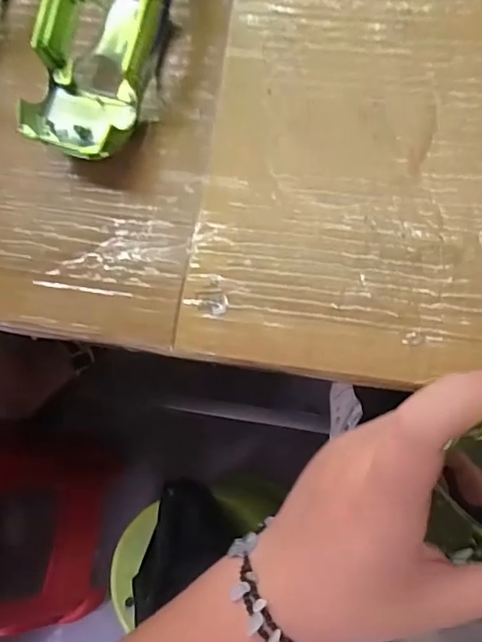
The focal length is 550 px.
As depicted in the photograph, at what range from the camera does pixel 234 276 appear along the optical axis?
29.2 cm

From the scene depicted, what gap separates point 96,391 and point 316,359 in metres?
0.78

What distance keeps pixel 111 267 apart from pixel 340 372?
13.3cm

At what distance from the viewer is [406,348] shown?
0.852 feet

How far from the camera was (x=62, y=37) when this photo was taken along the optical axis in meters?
0.34

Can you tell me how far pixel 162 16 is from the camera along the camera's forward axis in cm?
31.2

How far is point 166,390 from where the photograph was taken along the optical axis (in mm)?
1044

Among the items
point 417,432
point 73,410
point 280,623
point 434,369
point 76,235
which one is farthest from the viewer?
point 73,410

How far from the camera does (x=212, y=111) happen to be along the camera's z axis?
32.0 cm

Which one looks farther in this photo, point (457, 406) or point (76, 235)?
point (76, 235)

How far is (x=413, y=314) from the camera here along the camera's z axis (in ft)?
0.86

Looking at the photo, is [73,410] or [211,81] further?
[73,410]

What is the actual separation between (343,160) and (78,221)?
0.465ft

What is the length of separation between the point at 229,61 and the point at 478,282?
176mm

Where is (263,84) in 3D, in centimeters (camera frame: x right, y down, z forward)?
(1.5, -11.8, 31.5)

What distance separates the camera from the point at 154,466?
1.07 meters

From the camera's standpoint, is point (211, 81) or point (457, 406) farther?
point (211, 81)

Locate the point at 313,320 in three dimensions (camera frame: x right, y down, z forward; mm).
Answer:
(36, 1, 274)

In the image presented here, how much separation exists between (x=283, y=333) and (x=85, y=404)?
2.545 ft

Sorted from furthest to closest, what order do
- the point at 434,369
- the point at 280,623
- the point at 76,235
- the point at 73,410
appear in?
the point at 73,410 → the point at 76,235 → the point at 434,369 → the point at 280,623

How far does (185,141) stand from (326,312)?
0.12 metres

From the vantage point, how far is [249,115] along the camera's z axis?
313 millimetres

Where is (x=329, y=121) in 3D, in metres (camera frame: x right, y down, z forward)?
(0.048, -0.099, 0.301)
